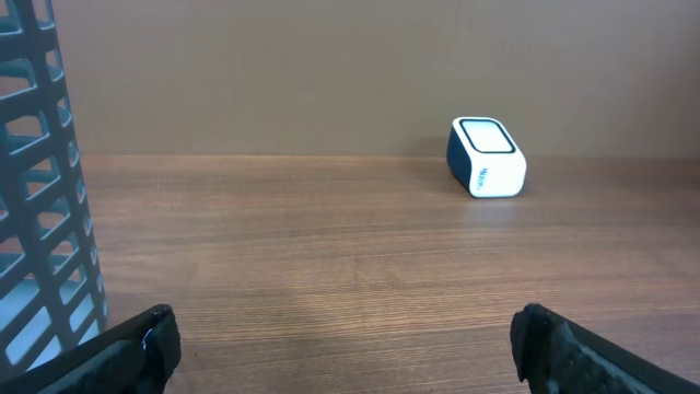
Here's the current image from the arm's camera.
the grey plastic lattice basket seen at 51,290 camera depth ... 7.2 inches
the grey plastic lattice basket seen at 51,290 side-to-side offset ... left: 6.1 inches
